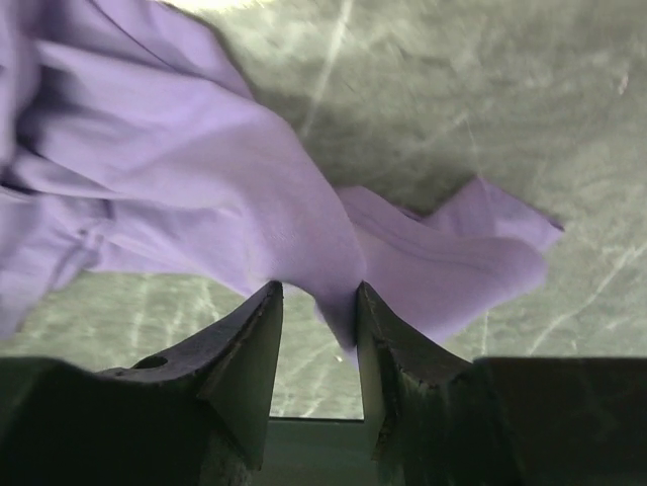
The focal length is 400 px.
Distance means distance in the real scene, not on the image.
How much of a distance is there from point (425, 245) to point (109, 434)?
218 mm

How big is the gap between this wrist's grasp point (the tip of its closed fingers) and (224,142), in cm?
12.3

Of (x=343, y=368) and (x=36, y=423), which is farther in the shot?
(x=343, y=368)

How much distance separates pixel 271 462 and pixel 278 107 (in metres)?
0.336

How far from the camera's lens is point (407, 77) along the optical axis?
22.1cm

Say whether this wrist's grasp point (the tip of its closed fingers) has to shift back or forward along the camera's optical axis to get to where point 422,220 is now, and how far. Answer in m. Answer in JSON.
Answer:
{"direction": "forward", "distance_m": 0.109}

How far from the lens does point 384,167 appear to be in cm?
24.6

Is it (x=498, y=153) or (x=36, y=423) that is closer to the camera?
(x=36, y=423)

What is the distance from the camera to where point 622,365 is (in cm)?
3.3

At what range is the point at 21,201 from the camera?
250 millimetres

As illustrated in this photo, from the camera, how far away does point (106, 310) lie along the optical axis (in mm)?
317

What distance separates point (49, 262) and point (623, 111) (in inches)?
14.87

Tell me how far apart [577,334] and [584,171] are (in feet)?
0.428

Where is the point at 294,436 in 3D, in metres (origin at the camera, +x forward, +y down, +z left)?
(0.372, 0.184, 0.035)

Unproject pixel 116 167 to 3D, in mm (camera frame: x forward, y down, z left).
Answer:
(242, -45, 132)

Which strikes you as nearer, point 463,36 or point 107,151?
point 463,36

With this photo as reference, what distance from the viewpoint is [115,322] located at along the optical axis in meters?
0.322

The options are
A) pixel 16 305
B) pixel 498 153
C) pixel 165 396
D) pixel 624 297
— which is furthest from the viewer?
pixel 16 305

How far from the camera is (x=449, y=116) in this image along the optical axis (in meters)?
0.230

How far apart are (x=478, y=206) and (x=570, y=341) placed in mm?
144

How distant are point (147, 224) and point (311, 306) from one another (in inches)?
5.09

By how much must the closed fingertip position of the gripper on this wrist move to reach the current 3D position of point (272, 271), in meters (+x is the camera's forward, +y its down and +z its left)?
(0.014, -0.006, 0.019)

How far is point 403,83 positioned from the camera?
0.223 meters

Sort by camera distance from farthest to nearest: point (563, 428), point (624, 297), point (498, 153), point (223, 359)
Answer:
1. point (624, 297)
2. point (498, 153)
3. point (223, 359)
4. point (563, 428)

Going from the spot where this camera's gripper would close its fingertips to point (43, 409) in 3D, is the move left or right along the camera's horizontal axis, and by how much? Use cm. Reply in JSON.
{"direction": "left", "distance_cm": 2.0}

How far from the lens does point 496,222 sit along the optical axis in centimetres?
24.8

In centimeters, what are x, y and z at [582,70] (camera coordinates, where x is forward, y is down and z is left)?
(21.4, -9.3, -13.7)
